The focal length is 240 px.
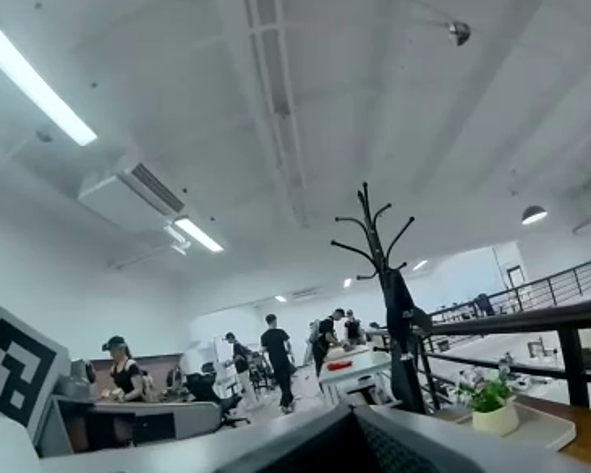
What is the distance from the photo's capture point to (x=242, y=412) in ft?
12.48

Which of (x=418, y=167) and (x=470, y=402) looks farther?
(x=418, y=167)

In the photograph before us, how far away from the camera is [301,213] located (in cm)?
455.4

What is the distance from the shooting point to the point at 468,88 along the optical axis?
2.56 m

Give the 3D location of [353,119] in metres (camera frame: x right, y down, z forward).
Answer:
(0.687, -1.523, 3.035)

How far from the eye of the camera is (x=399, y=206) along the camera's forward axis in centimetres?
444.2

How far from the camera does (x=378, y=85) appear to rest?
102.52 inches

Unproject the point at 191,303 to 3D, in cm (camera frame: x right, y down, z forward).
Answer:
(-227.1, 136.3, 512.7)

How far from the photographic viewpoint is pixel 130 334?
359.1 cm

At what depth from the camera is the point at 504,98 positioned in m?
2.50

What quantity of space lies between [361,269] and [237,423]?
358.1 cm

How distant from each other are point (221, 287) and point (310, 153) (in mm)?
3243

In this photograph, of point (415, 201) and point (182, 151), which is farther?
point (415, 201)

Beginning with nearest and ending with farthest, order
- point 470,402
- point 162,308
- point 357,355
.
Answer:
point 470,402 < point 357,355 < point 162,308

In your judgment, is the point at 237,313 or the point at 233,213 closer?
the point at 233,213

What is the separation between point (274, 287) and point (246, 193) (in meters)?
1.98

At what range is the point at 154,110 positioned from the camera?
7.705 feet

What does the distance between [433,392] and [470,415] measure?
131.9 cm

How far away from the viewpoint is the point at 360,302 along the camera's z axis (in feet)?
15.40

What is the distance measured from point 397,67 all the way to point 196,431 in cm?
323.6

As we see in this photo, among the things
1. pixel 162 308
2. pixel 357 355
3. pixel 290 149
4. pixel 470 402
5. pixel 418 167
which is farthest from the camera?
pixel 162 308

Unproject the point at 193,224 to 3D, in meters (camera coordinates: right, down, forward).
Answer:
(-1.321, -0.181, 3.224)

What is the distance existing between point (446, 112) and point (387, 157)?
1114mm
